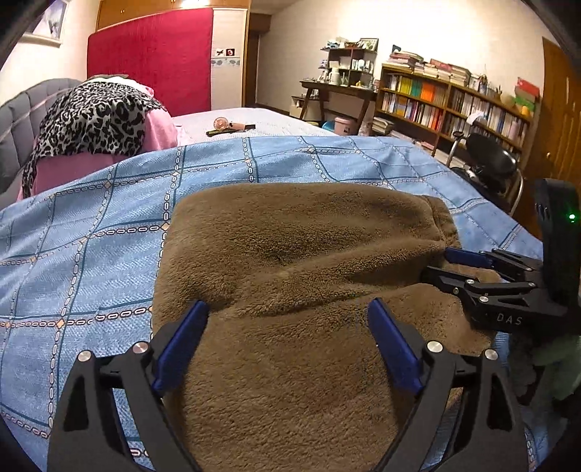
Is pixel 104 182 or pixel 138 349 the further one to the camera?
pixel 104 182

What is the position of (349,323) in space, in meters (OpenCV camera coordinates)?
(0.032, 0.043, 0.107)

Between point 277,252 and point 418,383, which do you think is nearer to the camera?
point 418,383

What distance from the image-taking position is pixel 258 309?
0.348ft

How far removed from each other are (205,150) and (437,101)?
216.4cm

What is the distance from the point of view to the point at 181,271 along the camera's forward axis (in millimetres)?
113

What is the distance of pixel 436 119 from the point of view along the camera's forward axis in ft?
4.977

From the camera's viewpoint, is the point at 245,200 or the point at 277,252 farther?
the point at 245,200

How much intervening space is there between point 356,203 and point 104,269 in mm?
277

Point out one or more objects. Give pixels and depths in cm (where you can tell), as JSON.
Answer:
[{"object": "bed", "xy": [91, 232]}, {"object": "bookshelf", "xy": [454, 105], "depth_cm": 128.6}]

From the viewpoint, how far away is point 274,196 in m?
0.168

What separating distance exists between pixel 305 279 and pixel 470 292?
0.123 m

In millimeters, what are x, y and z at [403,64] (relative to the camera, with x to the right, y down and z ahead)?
(1136, -1726, 1469)

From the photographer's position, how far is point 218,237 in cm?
13.2

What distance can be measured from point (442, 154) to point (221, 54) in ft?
10.922

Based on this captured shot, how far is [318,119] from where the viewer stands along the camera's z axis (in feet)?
9.933

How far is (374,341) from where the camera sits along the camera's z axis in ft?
0.320

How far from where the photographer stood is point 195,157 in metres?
0.366
